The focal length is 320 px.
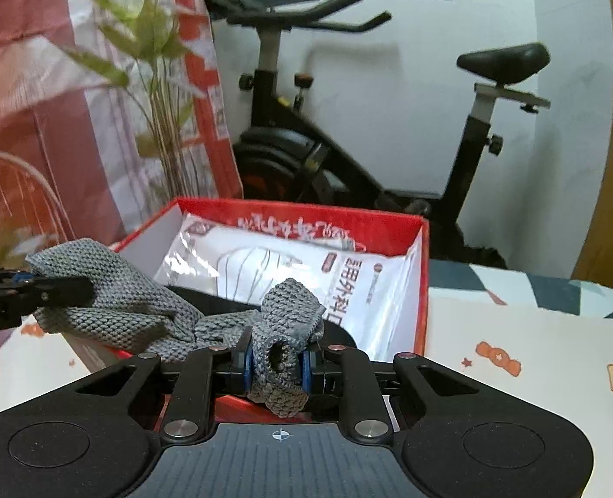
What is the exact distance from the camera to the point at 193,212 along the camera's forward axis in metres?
0.384

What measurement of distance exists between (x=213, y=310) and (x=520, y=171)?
1.068 meters

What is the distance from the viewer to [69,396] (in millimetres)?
57

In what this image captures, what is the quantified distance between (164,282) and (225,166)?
1.872 ft

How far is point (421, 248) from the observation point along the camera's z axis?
267mm

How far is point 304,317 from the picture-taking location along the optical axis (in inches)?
5.18

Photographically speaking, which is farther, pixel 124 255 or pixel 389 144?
pixel 389 144

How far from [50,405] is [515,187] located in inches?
47.55

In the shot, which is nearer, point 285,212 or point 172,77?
point 285,212

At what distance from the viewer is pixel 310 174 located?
2.883 feet

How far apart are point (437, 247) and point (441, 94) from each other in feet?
1.591

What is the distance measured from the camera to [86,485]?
34mm

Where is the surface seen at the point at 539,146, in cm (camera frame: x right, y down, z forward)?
(73.1, -31.8, 77.7)

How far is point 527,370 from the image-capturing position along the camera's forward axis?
271 mm

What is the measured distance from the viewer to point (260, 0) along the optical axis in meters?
1.045

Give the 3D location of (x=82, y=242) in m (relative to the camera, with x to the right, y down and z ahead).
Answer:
(-0.159, -0.006, 0.191)

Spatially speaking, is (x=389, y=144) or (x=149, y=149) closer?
(x=149, y=149)

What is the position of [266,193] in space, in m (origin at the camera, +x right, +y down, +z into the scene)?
(-0.122, -0.172, 0.982)

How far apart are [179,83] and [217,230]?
482 millimetres

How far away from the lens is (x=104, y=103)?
460 millimetres

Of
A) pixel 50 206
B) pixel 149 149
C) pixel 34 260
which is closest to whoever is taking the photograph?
pixel 34 260

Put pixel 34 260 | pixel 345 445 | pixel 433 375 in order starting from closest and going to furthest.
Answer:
1. pixel 345 445
2. pixel 433 375
3. pixel 34 260

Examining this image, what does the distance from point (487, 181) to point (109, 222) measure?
1.105m
